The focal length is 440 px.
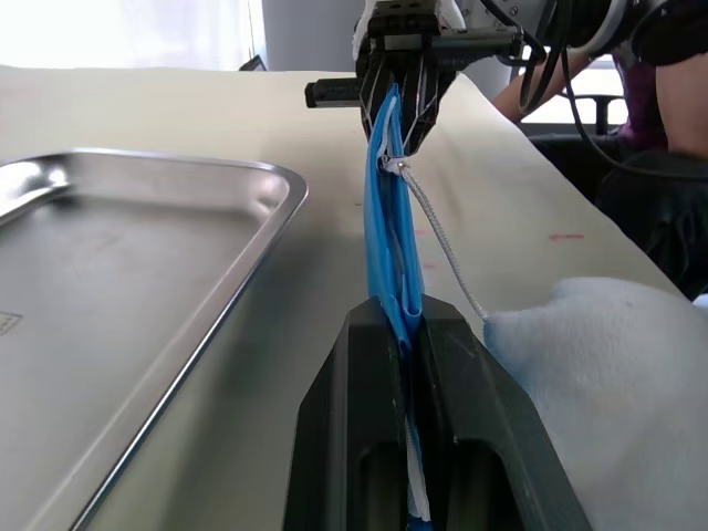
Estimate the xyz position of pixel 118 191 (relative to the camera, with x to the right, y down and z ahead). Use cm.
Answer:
(-15.9, -4.8, 29.2)

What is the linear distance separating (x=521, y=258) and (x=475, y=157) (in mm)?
154

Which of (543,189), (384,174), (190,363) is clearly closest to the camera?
(384,174)

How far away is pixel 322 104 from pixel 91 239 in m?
0.160

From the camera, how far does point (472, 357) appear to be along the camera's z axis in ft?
0.227

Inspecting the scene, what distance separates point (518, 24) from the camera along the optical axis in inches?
10.65

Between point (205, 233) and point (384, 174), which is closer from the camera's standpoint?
point (384, 174)

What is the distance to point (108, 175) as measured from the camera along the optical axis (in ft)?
0.949

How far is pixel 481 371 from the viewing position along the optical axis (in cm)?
6.7

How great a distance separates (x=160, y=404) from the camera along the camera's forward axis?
133 mm

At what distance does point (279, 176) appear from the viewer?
258mm

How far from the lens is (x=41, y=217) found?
11.09 inches

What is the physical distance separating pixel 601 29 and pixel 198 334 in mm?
311

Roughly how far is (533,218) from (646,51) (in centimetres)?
15.1

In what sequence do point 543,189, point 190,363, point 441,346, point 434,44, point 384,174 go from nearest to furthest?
point 441,346, point 384,174, point 190,363, point 434,44, point 543,189

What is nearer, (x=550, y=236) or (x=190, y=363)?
(x=190, y=363)

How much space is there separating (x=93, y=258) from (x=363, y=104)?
171mm

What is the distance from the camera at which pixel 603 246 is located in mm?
252

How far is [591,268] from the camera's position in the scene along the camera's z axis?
23.2cm

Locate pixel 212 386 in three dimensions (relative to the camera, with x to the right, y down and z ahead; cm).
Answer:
(-5.4, 4.6, 16.4)

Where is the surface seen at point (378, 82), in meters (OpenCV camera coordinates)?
(0.012, -0.091, 0.219)

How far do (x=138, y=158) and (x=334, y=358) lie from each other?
259mm

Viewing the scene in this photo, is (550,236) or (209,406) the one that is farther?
(550,236)
